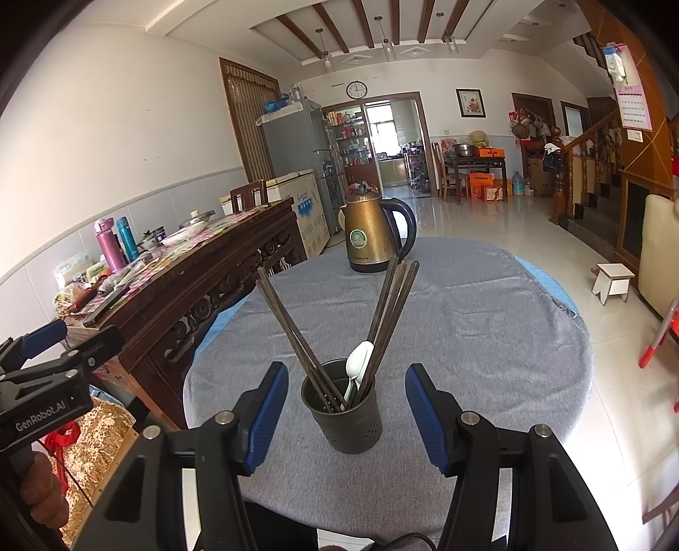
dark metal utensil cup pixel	[345, 416]
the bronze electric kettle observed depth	0.7 meters
